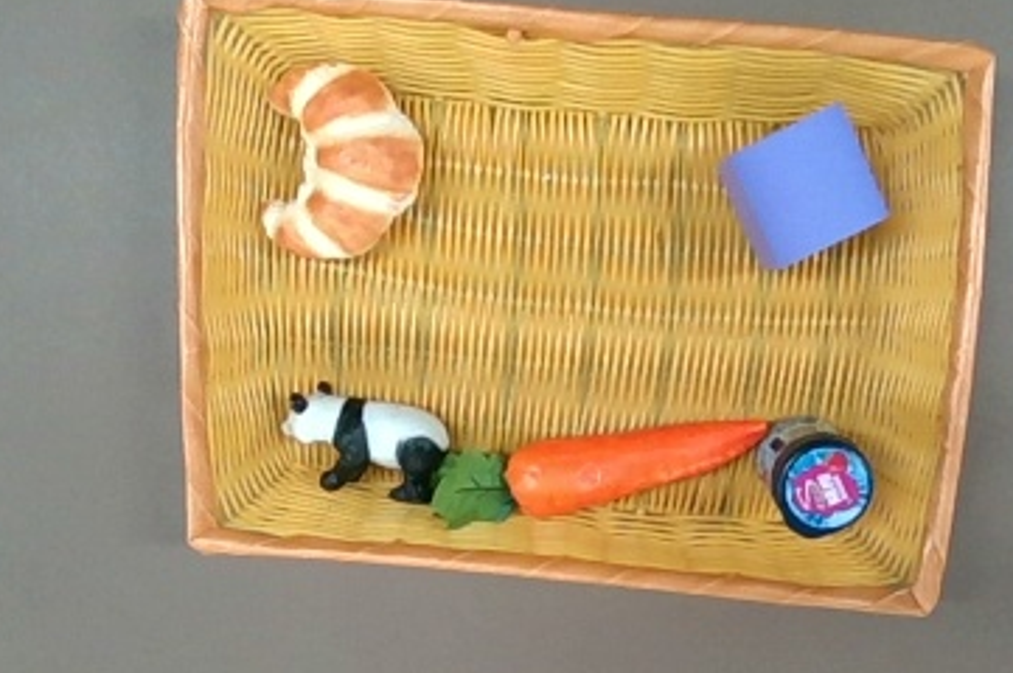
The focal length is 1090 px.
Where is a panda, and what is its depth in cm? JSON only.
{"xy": [405, 438], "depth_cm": 58.5}
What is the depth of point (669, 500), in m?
0.61
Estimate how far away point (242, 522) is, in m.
0.58
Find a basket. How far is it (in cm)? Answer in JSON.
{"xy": [568, 284], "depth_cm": 59.9}
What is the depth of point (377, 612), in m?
0.63
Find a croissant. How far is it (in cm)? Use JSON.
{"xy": [360, 144], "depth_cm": 54.2}
